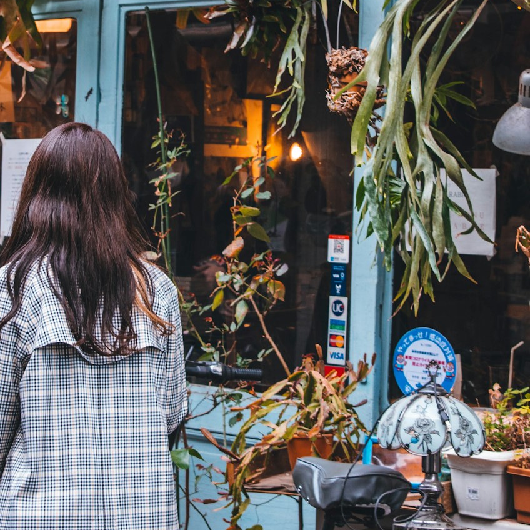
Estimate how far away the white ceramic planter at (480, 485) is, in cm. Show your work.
Edge pixels: (484, 450), (484, 518)
True size ≈ 23.9 cm
Size in the image = 518 − 450 = 68 px
Focal length ≈ 1030 px
Depth = focal length × true size / size in the image = 1030 × 23.9 / 68 = 362.0 cm
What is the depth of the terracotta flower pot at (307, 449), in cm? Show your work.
Edge pixels: (288, 454), (334, 442)
True size ≈ 18.9 cm
Size in the image = √((334 − 288)² + (454 − 442)²) = 48 px
Depth = focal length × true size / size in the image = 1030 × 18.9 / 48 = 405.6 cm
